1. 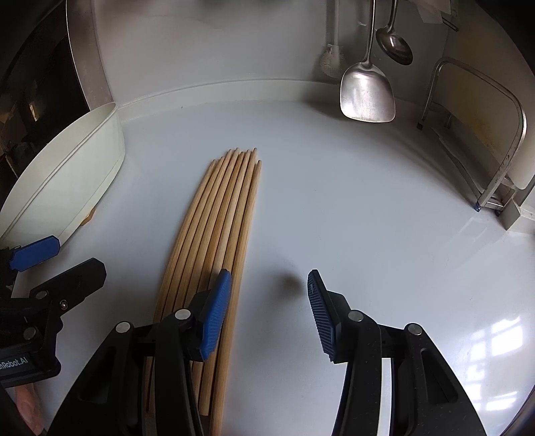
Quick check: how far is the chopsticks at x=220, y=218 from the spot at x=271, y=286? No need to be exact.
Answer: 7 cm
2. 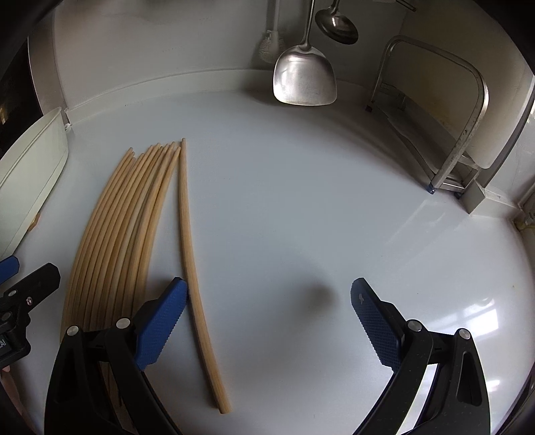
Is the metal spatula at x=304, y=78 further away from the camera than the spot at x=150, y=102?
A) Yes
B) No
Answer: B) No
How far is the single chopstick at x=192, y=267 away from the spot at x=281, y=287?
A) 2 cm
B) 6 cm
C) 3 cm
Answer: B) 6 cm
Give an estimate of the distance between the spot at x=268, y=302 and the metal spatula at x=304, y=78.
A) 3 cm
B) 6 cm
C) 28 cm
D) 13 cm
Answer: C) 28 cm
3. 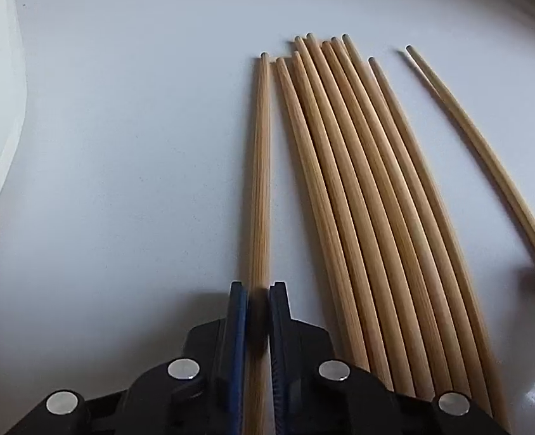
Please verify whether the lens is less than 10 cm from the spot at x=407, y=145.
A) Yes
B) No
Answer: B) No
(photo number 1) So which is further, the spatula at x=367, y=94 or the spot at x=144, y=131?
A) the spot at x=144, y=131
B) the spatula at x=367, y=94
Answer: A) the spot at x=144, y=131
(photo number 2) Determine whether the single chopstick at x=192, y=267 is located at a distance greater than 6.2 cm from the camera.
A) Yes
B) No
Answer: A) Yes
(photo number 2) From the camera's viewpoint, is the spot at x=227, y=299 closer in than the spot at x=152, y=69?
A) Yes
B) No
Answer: A) Yes
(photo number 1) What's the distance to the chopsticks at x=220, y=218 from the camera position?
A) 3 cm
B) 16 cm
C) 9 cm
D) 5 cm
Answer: B) 16 cm
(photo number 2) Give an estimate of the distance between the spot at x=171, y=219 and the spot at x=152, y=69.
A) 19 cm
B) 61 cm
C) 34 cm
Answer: C) 34 cm
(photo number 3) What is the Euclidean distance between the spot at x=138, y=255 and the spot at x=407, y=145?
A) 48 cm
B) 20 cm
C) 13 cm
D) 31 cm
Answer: C) 13 cm
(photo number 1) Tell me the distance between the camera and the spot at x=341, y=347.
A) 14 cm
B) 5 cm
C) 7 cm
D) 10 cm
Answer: C) 7 cm
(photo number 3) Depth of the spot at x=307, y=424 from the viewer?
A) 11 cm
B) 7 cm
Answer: B) 7 cm
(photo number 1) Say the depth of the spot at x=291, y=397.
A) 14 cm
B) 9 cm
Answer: B) 9 cm
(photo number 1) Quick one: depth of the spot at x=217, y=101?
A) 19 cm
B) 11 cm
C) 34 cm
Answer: C) 34 cm
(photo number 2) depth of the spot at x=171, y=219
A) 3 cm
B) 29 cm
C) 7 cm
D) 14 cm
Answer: D) 14 cm
